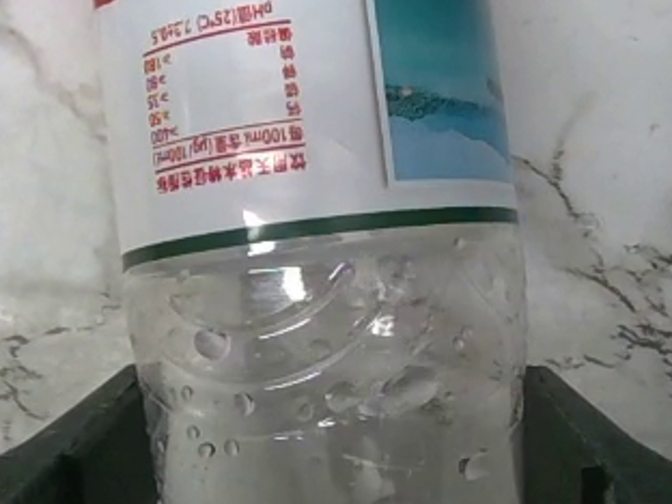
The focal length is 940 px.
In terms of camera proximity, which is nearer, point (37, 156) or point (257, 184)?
point (257, 184)

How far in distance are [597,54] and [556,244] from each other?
0.04 metres

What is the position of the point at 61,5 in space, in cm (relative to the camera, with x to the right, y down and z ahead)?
(-5.4, -4.9, 18.8)

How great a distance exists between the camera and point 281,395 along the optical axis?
0.415ft

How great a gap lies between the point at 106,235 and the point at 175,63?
6.3 centimetres

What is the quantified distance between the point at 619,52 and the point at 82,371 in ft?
0.40

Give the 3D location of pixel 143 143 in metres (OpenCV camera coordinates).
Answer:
(-0.027, -0.015, 0.133)

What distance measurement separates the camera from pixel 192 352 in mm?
130

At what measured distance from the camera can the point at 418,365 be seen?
127 mm

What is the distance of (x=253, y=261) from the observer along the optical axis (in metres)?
0.12

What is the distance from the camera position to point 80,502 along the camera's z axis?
0.10 metres

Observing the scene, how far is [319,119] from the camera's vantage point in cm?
12.4

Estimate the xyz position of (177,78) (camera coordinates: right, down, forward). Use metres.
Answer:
(-0.021, -0.024, 0.129)

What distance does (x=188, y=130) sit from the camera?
0.13 meters

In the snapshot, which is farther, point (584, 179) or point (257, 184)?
point (584, 179)

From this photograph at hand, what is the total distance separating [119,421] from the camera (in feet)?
0.40

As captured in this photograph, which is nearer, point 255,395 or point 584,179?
point 255,395

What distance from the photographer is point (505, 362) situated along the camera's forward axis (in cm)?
13.6

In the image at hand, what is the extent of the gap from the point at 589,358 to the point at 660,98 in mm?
53

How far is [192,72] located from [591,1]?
93 mm

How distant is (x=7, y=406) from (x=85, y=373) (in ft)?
0.05
